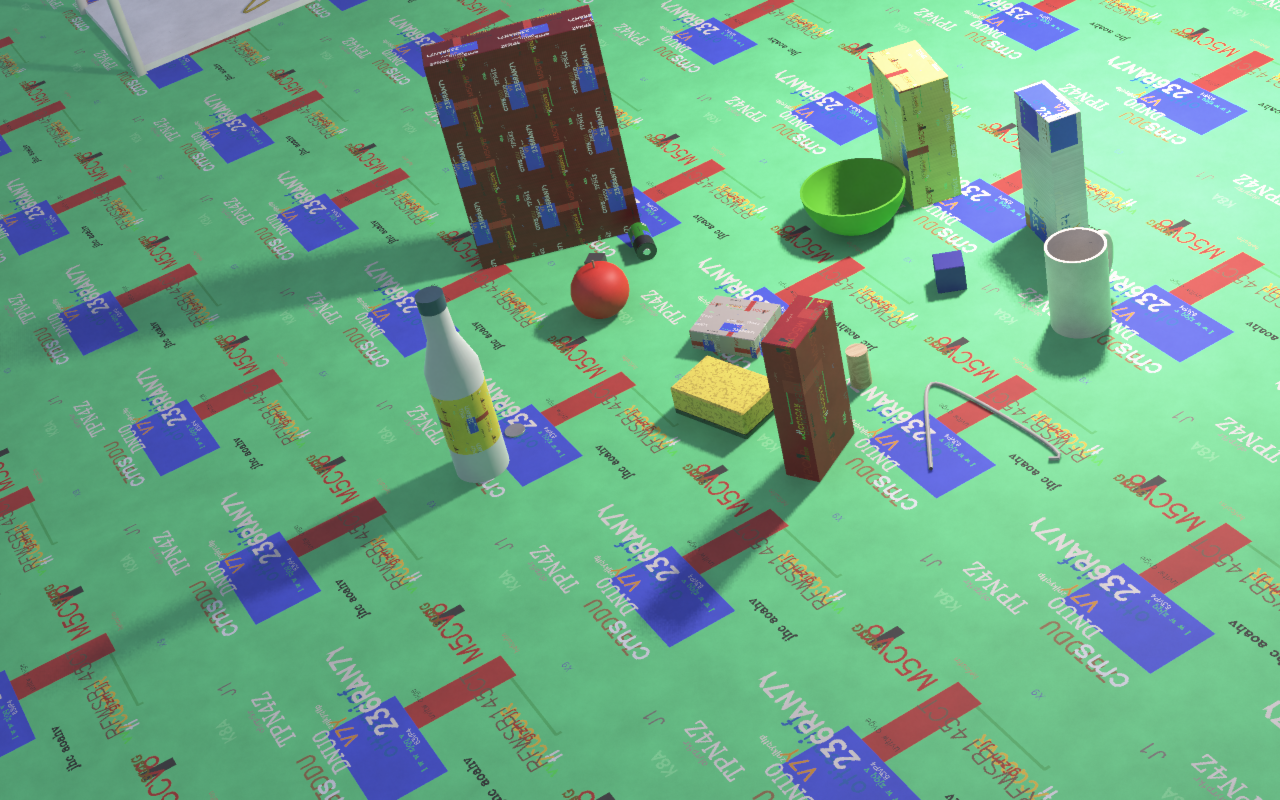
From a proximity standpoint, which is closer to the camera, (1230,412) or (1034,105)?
(1230,412)

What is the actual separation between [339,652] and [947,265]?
807mm

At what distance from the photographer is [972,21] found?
275.7 cm

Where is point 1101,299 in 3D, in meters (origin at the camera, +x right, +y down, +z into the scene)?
(0.494, -0.107, 2.137)

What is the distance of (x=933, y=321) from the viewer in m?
2.24

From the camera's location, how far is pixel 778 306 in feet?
7.45

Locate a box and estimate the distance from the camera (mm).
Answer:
(808, 387), 1994 mm

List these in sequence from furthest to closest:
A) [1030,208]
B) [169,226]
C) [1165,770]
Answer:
1. [169,226]
2. [1030,208]
3. [1165,770]

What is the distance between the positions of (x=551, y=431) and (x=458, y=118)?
0.42 meters

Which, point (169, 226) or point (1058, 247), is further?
point (169, 226)

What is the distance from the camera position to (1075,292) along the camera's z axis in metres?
2.12

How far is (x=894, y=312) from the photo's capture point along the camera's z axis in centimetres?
226.4

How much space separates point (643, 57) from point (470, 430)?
92.3 centimetres

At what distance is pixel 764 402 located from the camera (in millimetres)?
2140

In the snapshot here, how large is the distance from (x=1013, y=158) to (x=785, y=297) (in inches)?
14.50

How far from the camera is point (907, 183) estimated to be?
2410mm

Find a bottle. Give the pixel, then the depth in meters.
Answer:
(460, 394), 2.096 meters

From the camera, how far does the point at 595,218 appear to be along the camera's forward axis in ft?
8.15

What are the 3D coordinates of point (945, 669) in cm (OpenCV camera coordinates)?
(27.8, 24.6, 182.1)
